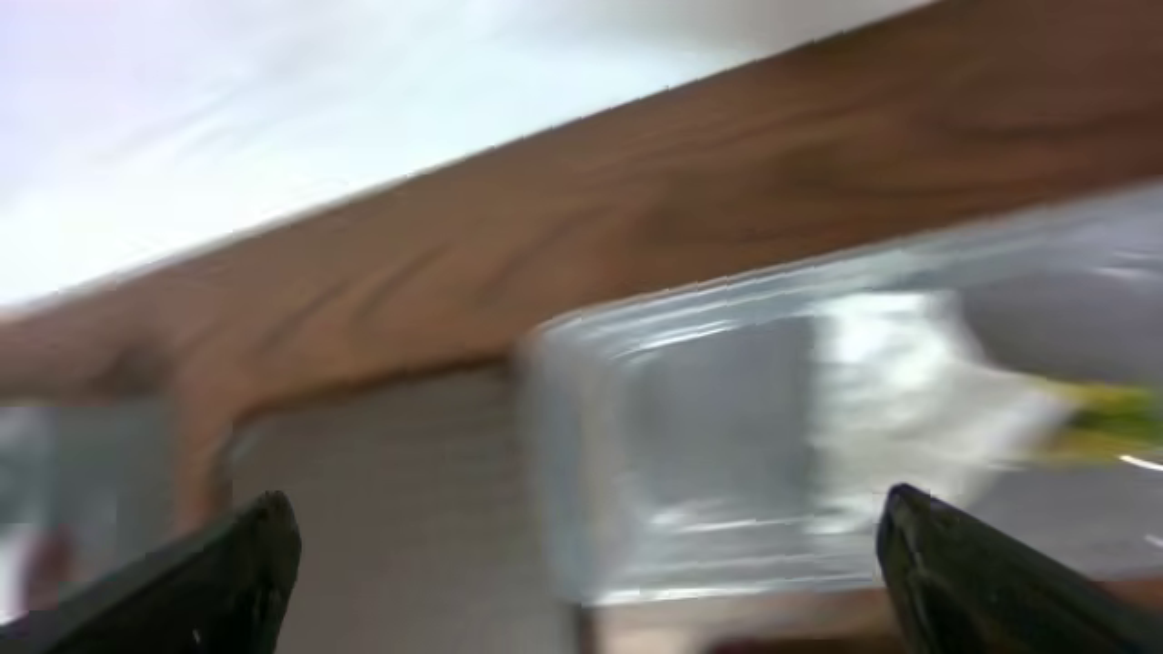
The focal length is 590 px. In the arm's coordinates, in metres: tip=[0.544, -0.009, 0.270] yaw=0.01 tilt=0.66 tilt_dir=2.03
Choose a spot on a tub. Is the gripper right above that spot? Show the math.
Tub: at (729, 453)
Going straight down, the gripper lands at: (726, 452)
Error right in the picture ~ 0.002 m
Error up in the picture ~ 0.000 m
Picture right, in the arm's axes = (cos(yaw), sin(yaw)) = (cos(0.01), sin(0.01)) = (1.000, 0.010)
Picture up, in the arm's axes = (-sin(yaw), cos(yaw)) = (-0.010, 1.000)
Move = error right * picture right + error up * picture up = 0.002 * (1.000, 0.010) + 0.000 * (-0.010, 1.000) = (0.002, 0.000) m
New position = tip + move = (0.544, -0.009) + (0.002, 0.000) = (0.546, -0.009) m
Distance to move = sqrt(0.002**2 + 0.000**2) = 0.002 m
Lined up (within 0.02 m)? 0.002 < 0.02, so yes
